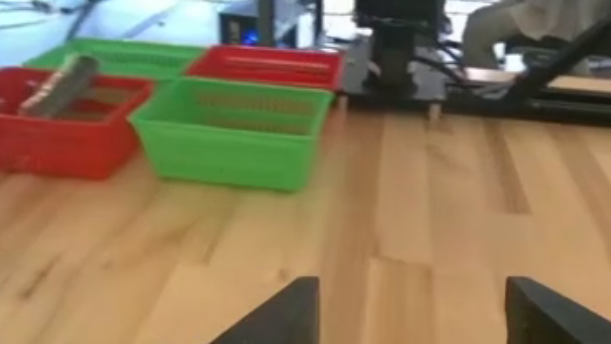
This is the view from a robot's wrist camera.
Which object, the spot at pixel (443, 87) or the spot at pixel (273, 112), has more distance to the camera? Tell me briefly. -> Probably the spot at pixel (443, 87).
between the spot at pixel (66, 310) and the spot at pixel (511, 188) which is further from camera
Tell me briefly. -> The spot at pixel (511, 188), by depth.
Ranking the spot at pixel (374, 131) and the spot at pixel (381, 251) by distance from the camera, which comes out farther? Tell me briefly. -> The farther one is the spot at pixel (374, 131).
What distance separates the spot at pixel (391, 205) from the camera? Tell me briefly. -> Its depth is about 46.5 centimetres.
If you stretched a string from the spot at pixel (66, 310) straight to the spot at pixel (374, 131), how long would it be? Tell me briefly. -> 35.2 centimetres or so.
